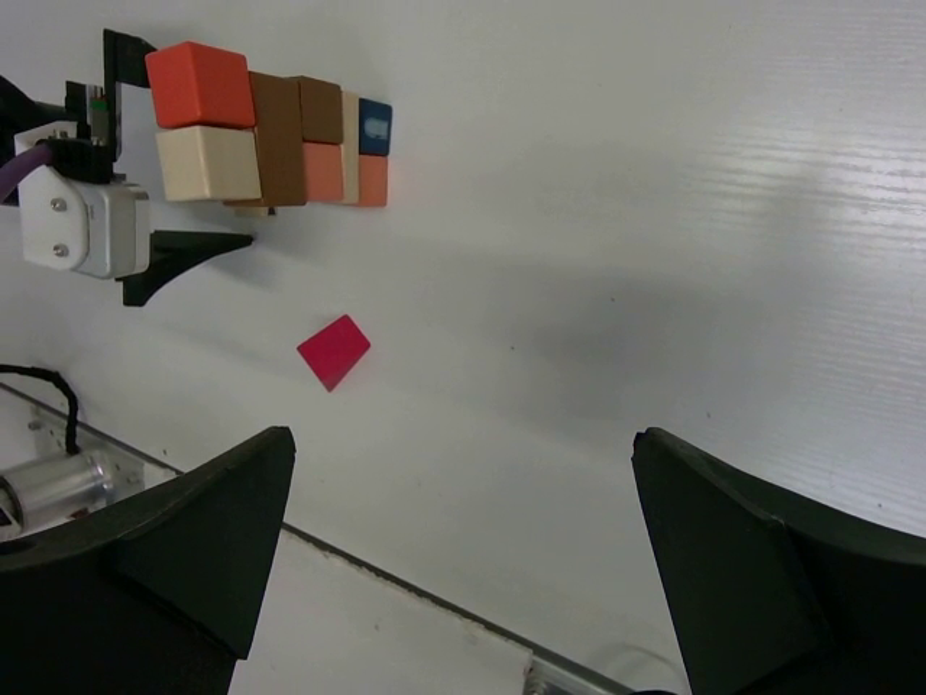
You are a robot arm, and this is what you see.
camera fixed. does the pale wood block near column 207, row 162 move left or right to get centred horizontally?
Answer:
Right
What should the robot do to move the red block near column 336, row 348 to where the red-orange cube near column 374, row 167 is? Give the distances along the camera's left/right, up/down and forward/back. Round it.
Answer:
Right: 3 cm, up: 11 cm and back: 5 cm
In the photo, compared with the red block near column 336, row 348, is the orange block near column 200, row 83 down or up?
Answer:
Up
